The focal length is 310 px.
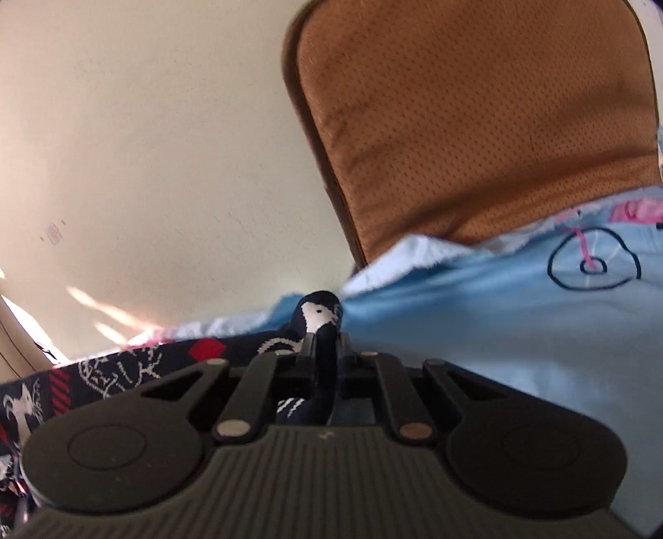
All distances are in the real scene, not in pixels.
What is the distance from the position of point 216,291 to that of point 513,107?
0.953ft

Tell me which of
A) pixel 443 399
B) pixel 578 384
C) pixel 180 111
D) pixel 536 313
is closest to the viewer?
pixel 443 399

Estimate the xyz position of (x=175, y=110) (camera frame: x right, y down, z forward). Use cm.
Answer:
(-11.9, -12.5, 19.6)

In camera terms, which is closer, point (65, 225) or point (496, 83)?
point (496, 83)

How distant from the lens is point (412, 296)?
192mm

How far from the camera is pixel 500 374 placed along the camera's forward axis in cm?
12.6

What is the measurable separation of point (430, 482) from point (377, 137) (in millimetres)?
178

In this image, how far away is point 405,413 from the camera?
0.206ft

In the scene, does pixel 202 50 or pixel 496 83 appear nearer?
pixel 496 83

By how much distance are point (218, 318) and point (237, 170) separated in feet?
0.51

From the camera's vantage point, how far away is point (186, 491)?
1.51 inches

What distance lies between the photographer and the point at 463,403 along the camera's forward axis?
0.06 m

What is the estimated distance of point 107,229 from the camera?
0.26 meters

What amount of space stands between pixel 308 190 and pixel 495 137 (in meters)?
0.14

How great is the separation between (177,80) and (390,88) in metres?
0.16

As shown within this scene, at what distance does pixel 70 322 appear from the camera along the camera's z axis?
0.37m

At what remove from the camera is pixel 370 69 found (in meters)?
0.15

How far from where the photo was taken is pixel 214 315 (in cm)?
30.1

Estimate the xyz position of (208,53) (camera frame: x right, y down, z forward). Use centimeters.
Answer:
(-8.7, -15.9, 17.1)

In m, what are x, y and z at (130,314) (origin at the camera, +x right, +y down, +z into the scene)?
(-0.247, 0.055, 0.326)

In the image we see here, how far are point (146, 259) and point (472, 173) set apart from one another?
301 mm

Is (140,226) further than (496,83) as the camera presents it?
Yes

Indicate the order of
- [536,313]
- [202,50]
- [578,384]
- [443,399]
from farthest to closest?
[202,50]
[536,313]
[578,384]
[443,399]
